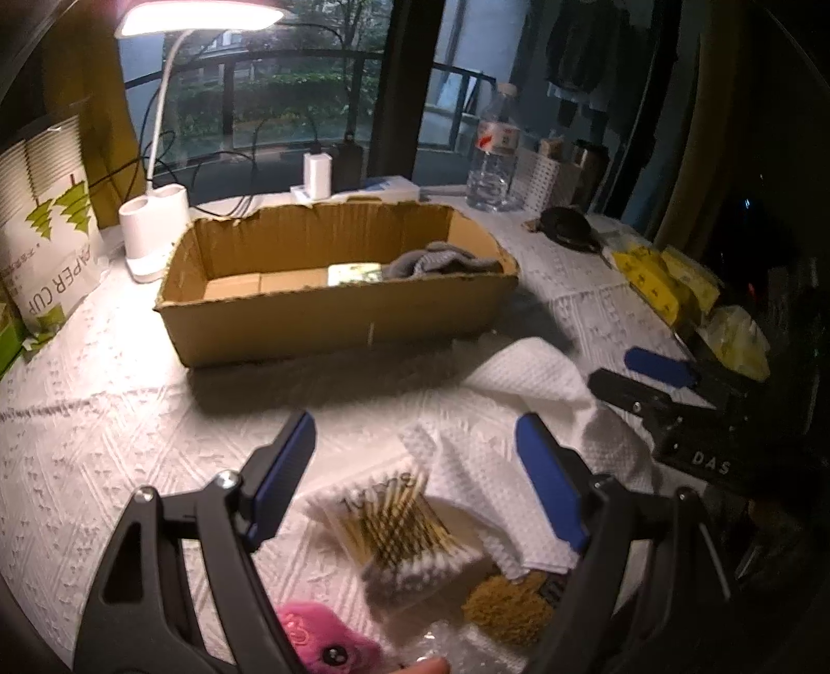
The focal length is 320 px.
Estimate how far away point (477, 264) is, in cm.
25.0
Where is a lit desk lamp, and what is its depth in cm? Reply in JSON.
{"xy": [156, 228], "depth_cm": 25.7}
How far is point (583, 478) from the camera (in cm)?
7.3
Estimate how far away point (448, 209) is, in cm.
30.7
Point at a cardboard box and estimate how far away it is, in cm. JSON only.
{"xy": [332, 321], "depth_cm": 20.1}
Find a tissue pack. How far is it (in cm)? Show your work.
Pixel: (356, 272)
Edge pixels: (327, 276), (381, 271)
Apparent span = sqrt((381 - 327)^2 + (276 - 271)^2) = 54 px
Real span: about 4.6 cm
Depth = focal length * real span / apparent span = 320 * 4.6 / 54 = 27.3 cm
